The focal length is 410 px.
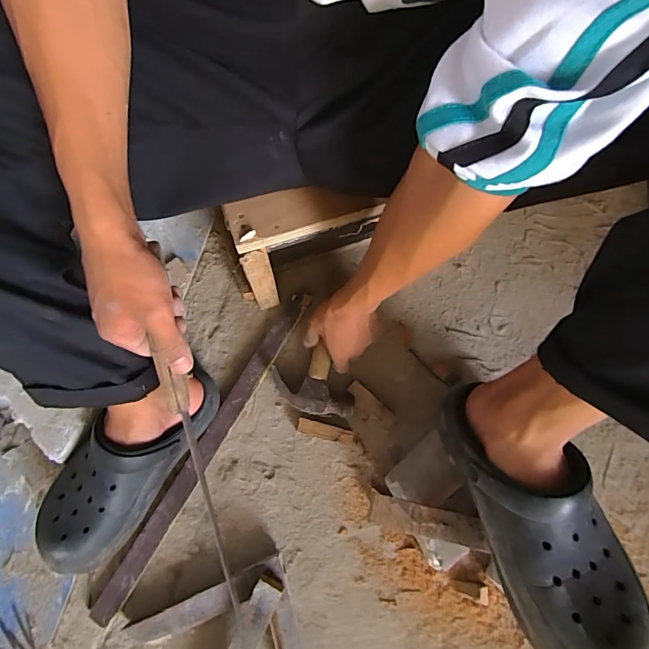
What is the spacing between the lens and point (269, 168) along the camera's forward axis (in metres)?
0.387

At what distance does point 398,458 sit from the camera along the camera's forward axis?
59.6cm

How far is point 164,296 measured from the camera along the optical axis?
310 mm

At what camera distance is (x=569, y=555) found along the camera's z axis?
38.9 centimetres

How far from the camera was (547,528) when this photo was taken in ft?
1.275

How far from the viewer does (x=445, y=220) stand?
0.937ft

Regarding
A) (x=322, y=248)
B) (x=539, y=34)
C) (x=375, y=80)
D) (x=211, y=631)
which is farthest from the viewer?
(x=322, y=248)

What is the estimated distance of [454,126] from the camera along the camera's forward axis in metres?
0.220

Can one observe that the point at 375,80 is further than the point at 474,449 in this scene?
No

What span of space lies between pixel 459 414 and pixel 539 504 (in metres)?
0.114

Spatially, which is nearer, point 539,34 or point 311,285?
point 539,34

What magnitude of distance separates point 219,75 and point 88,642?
0.655 meters

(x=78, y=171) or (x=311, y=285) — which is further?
(x=311, y=285)

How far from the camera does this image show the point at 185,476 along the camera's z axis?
566 mm

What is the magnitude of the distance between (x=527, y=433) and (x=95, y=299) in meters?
0.380

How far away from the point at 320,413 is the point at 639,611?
1.189 feet

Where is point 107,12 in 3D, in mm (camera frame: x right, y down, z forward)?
(-154, -222, 275)

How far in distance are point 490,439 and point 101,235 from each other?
0.394 meters

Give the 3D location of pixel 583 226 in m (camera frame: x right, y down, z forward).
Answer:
(0.433, -0.166, 0.713)

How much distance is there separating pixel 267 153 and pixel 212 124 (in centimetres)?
5.4

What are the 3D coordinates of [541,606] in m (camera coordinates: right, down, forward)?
(0.184, 0.240, 0.378)

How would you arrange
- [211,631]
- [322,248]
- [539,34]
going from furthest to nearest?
1. [322,248]
2. [211,631]
3. [539,34]

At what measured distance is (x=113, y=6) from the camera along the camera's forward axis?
0.916 ft
